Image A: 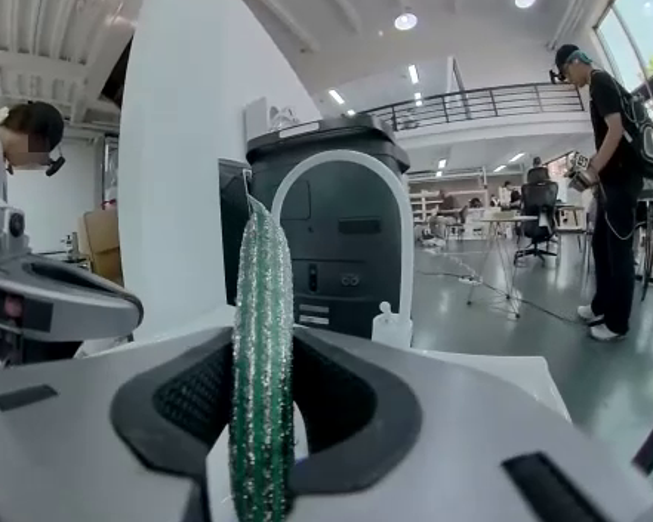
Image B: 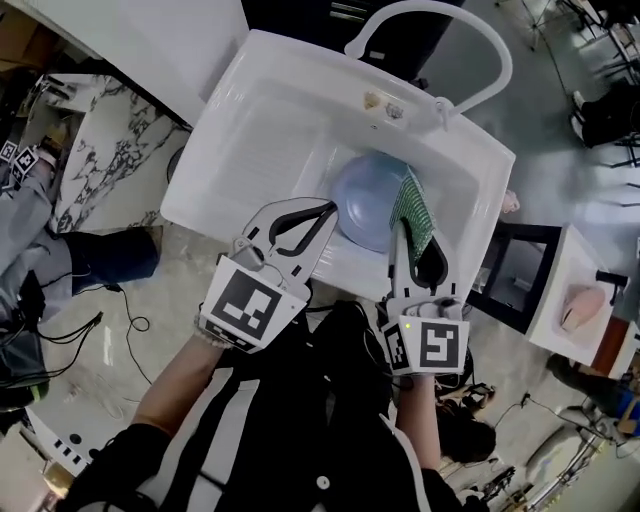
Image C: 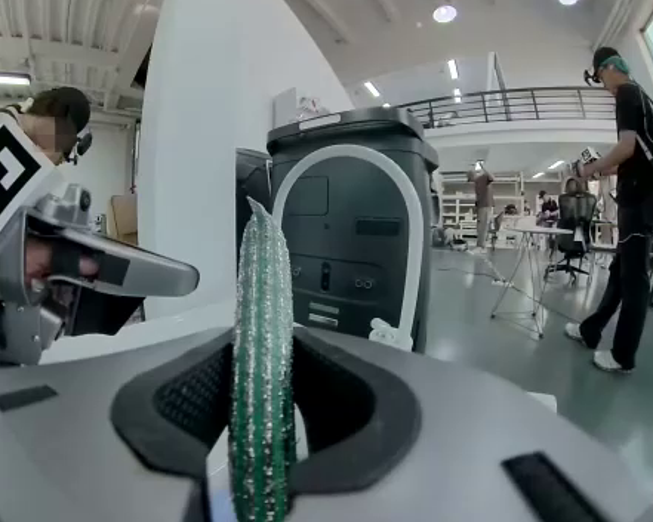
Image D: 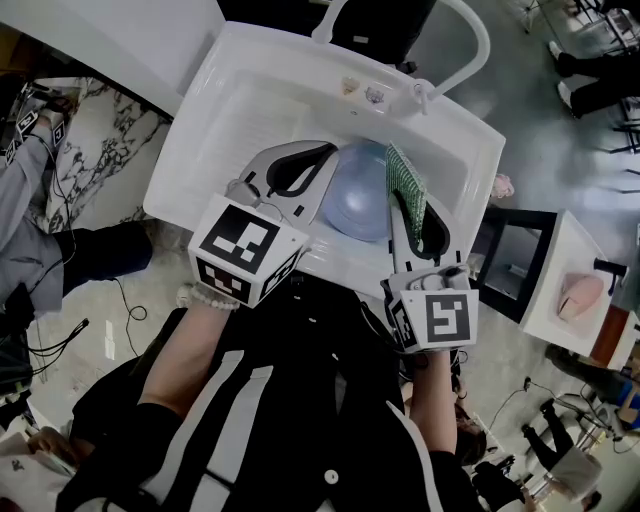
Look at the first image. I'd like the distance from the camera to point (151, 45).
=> approximately 0.287 metres
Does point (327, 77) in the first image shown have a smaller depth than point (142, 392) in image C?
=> no
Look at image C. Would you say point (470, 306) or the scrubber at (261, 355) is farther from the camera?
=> point (470, 306)
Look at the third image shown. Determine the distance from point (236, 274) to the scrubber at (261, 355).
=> approximately 0.618 metres
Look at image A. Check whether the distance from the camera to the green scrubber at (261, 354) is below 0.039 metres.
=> no
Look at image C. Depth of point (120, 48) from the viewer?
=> approximately 0.977 metres
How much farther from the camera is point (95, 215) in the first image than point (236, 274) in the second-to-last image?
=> 0.239 metres
